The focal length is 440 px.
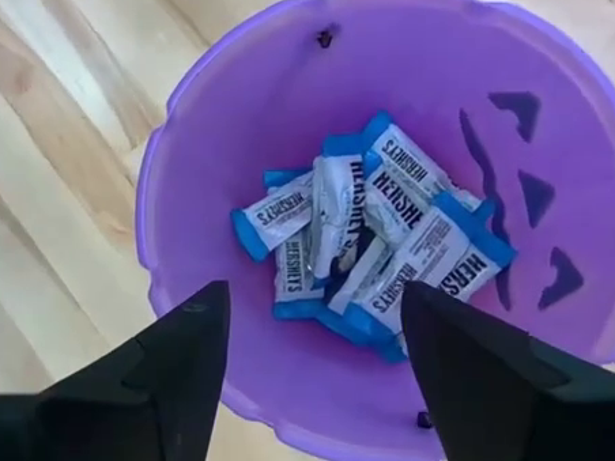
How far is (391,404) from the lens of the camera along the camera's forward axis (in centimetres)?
19.2

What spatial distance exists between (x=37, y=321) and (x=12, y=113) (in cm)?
15.4

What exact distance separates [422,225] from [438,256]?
2.0 centimetres

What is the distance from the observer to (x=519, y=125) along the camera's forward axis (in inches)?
7.76

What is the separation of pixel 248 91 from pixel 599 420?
175 millimetres

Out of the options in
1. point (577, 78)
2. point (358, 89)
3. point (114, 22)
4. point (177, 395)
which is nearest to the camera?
point (177, 395)

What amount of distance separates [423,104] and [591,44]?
0.455 feet

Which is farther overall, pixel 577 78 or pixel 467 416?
pixel 577 78

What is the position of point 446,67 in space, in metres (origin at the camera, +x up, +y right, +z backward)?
(0.071, 0.060, -0.195)

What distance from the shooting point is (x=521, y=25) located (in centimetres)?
15.6

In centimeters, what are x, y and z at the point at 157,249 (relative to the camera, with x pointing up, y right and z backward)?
(-0.7, -5.8, -16.7)

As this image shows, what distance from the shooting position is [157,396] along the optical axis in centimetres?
5.6

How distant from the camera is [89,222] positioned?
0.993 feet

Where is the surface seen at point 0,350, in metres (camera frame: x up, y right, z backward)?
(-0.085, -0.217, -0.300)

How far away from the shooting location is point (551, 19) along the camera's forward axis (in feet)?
0.948

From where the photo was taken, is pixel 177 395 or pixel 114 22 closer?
pixel 177 395

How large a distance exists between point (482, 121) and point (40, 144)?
0.294m

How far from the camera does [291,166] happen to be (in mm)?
276

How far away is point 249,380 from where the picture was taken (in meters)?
0.171

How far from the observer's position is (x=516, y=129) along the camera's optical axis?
0.656 ft

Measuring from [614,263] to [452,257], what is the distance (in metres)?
0.095

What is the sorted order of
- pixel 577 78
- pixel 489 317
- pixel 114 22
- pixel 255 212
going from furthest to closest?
pixel 114 22
pixel 255 212
pixel 577 78
pixel 489 317

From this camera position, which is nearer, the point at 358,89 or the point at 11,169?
the point at 358,89
